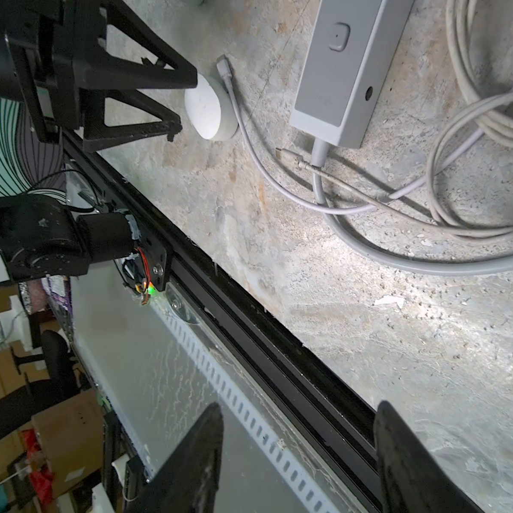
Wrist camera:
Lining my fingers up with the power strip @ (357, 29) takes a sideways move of 3.5 cm right.
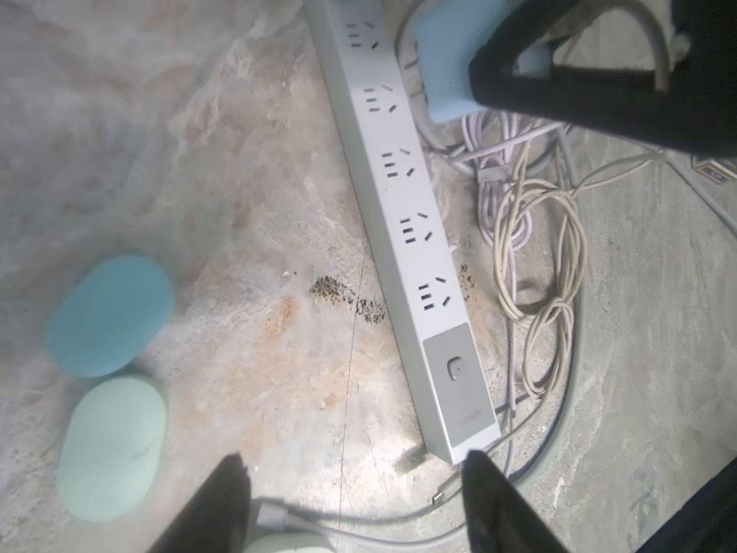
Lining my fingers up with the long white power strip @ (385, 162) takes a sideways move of 2.2 cm right.
